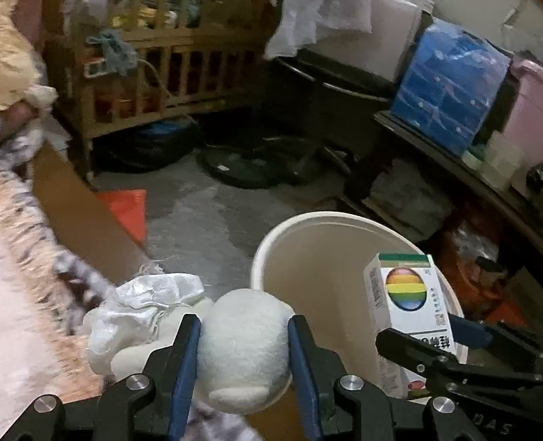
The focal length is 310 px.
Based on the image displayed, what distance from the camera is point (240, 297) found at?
129 mm

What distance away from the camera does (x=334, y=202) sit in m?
1.249

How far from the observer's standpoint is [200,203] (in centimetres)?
105.9

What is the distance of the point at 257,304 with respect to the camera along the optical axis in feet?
0.411

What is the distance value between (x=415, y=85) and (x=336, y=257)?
70.7 cm

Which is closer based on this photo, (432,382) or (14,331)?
(432,382)

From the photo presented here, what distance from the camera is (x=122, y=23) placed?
717 millimetres

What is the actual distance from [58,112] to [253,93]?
2.714 ft

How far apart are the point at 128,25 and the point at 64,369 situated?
942 mm

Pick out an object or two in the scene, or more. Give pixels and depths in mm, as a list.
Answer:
- white crumpled wad [243,350]: 106 mm
- cream bin [329,224]: 395 mm

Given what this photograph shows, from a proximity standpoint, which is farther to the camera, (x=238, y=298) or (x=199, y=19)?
(x=199, y=19)

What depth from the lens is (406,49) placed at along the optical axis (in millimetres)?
932

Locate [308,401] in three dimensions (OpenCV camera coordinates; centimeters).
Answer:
(1.1, 4.9, 7.4)

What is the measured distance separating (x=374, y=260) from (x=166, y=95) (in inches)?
40.31

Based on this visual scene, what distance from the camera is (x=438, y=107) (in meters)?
0.794

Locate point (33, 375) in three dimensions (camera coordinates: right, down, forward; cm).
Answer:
(-17.4, 11.1, 15.8)

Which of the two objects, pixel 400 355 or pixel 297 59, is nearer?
pixel 400 355

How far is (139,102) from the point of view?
94.2 centimetres
